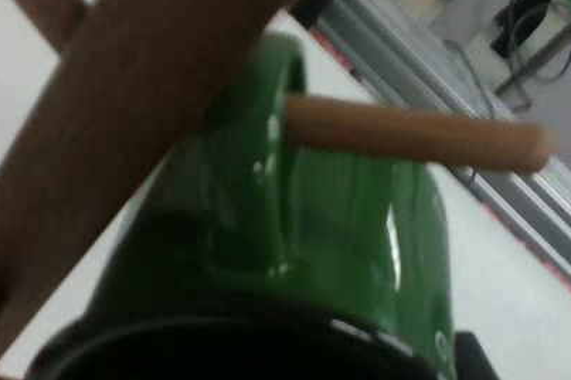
The peg sits 5.4 inches from the camera.
